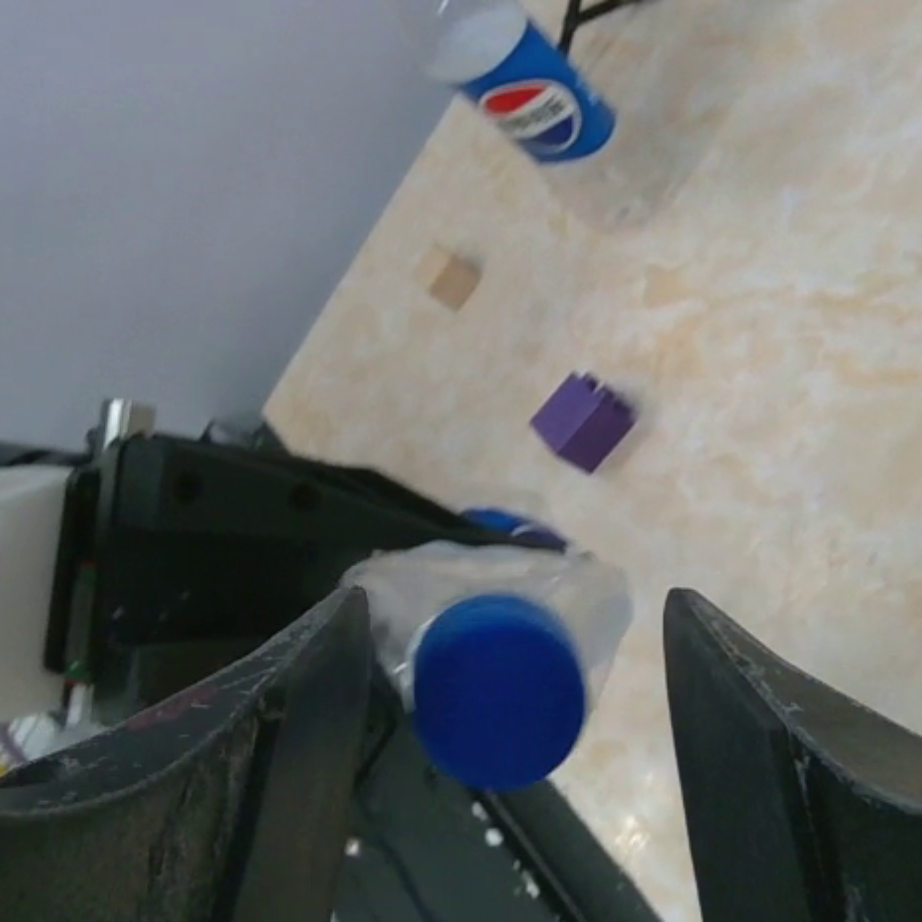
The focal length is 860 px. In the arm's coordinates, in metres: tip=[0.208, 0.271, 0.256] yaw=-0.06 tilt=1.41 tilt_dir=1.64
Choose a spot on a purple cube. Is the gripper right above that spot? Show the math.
Purple cube: at (584, 419)
Spot straight below the gripper: (517, 602)
Error right in the picture ≈ -0.127 m (as if seen from straight overhead; perspective puts the point's pixel right of the landing spot)
Error up in the picture ≈ 0.191 m
Picture right, in the arm's axes = (cos(yaw), sin(yaw)) = (cos(-0.06), sin(-0.06)) = (0.998, -0.060)
Picture up, in the arm's axes = (-sin(yaw), cos(yaw)) = (0.060, 0.998)
Move = error right × picture right + error up × picture up = -0.127 × (0.998, -0.060) + 0.191 × (0.060, 0.998) = (-0.115, 0.198) m
Target = tip + move = (0.208, 0.271) + (-0.115, 0.198) = (0.093, 0.469) m
Length of the move = √((-0.115)² + 0.198²) = 0.229 m
Lined up (within 0.02 m)? 0.229 ≥ 0.02, so no
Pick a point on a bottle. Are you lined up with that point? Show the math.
Bottle: at (488, 50)
Spot straight below the gripper: (517, 602)
Error right in the picture ≈ -0.091 m
Error up in the picture ≈ 0.323 m
Picture right, in the arm's axes = (cos(yaw), sin(yaw)) = (cos(-0.06), sin(-0.06)) = (0.998, -0.060)
Picture up, in the arm's axes = (-sin(yaw), cos(yaw)) = (0.060, 0.998)
Move = error right × picture right + error up × picture up = -0.091 × (0.998, -0.060) + 0.323 × (0.060, 0.998) = (-0.071, 0.328) m
Target = tip + move = (0.208, 0.271) + (-0.071, 0.328) = (0.137, 0.599) m
Length of the move = √((-0.071)² + 0.328²) = 0.336 m
Lined up (within 0.02 m)? 0.336 ≥ 0.02, so no
